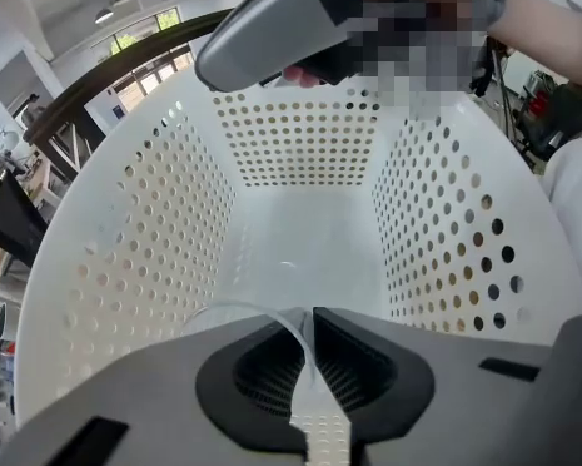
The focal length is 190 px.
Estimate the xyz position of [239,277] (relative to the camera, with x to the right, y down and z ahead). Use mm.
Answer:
(-77, 67, 278)

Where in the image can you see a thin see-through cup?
(238,306)

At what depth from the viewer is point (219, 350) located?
68mm

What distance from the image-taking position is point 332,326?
86mm

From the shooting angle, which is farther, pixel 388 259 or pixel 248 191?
pixel 248 191

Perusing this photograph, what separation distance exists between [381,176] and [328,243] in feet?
0.426

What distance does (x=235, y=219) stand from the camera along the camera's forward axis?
302 millimetres

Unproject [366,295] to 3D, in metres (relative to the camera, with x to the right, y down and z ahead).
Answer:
(0.104, 0.088, 0.248)

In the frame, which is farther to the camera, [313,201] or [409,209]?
[313,201]

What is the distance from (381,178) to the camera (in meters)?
0.256

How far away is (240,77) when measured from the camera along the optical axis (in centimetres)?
6.2

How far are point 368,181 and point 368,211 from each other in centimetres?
4.8

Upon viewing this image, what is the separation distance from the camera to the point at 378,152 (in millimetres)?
226

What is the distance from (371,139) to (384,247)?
0.149 meters

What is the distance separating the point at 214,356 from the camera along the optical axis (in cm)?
6.4

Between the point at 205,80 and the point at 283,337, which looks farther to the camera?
the point at 283,337

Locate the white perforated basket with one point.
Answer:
(147, 238)

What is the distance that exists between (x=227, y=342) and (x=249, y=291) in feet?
0.668

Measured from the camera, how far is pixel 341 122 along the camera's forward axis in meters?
0.197
